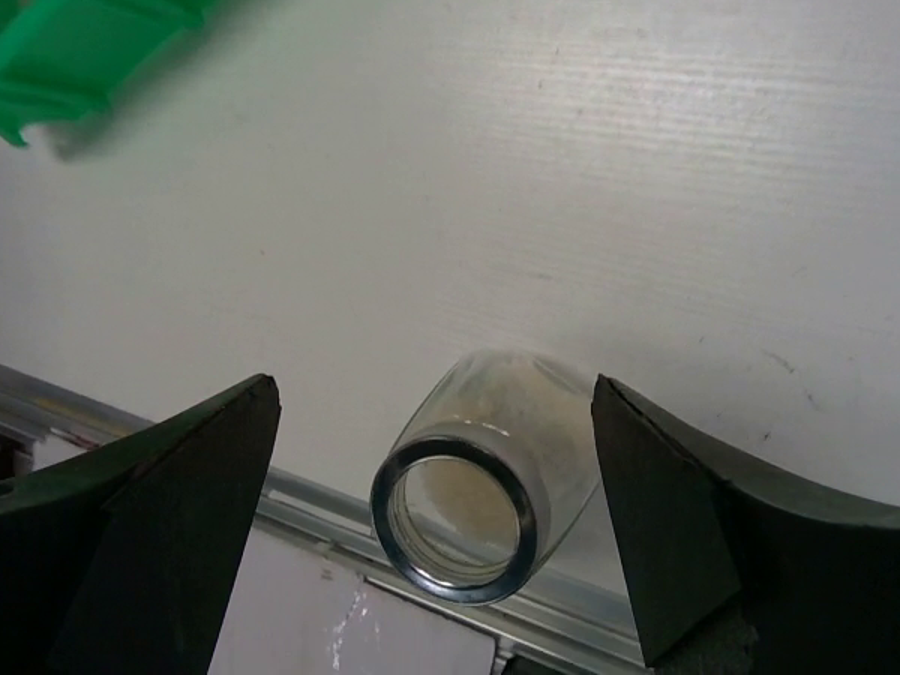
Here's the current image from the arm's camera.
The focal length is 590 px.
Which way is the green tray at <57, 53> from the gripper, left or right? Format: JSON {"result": "left"}
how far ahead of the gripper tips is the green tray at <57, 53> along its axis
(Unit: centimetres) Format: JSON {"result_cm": 22.4}
